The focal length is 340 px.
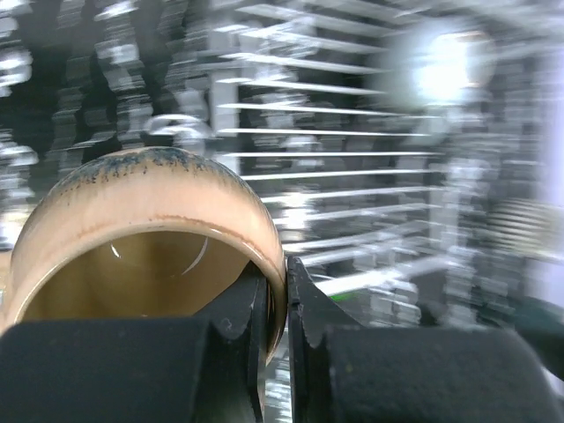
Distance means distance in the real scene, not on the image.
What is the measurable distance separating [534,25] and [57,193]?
807mm

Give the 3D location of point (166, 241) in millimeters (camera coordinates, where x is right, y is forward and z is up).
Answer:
(-61, 178, -14)

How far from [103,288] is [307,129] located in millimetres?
324

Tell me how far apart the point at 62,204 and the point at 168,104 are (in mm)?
270

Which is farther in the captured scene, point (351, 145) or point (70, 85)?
point (351, 145)

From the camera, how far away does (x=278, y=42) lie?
39.1cm

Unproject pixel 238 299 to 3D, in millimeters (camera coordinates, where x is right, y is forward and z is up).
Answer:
(-12, 89, -22)

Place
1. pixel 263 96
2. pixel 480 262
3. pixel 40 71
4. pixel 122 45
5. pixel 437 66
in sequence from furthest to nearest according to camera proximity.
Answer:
pixel 480 262 → pixel 263 96 → pixel 437 66 → pixel 122 45 → pixel 40 71

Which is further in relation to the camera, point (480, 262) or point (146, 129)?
point (480, 262)

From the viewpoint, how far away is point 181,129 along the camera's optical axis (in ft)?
1.157

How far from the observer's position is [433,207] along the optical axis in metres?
0.547

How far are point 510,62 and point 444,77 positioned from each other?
0.366m

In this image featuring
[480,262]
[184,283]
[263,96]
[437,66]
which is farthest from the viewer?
[480,262]

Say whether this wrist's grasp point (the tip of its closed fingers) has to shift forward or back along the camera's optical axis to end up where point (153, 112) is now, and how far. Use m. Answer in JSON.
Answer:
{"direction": "forward", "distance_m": 0.189}

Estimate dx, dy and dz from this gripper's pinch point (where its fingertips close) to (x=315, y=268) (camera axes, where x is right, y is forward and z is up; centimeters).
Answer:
(4.5, 30.4, -5.1)

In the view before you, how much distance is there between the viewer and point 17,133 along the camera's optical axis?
0.290 metres

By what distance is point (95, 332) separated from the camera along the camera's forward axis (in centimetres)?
3.3

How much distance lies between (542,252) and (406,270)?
323 mm

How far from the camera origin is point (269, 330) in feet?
0.395

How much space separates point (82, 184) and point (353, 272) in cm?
42.3

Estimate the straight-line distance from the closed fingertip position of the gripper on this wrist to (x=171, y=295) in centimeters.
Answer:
6.2

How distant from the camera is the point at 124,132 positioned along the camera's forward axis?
1.077 ft

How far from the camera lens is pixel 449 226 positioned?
22.49 inches

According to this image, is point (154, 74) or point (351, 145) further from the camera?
point (351, 145)

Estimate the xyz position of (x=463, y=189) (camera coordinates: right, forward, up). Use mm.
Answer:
(306, 577, 42)

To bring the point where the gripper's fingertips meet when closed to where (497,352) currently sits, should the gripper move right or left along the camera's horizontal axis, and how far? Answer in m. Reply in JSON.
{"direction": "right", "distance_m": 0.022}

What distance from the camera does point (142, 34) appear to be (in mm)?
325
